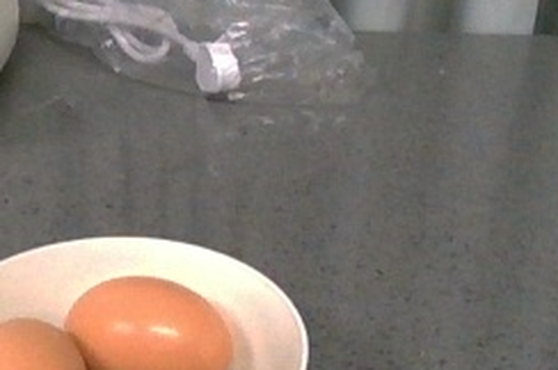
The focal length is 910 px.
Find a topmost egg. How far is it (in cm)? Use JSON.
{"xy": [140, 325], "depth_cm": 29.7}
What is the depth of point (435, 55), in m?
0.66
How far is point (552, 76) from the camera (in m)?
0.62
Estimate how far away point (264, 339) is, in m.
0.30
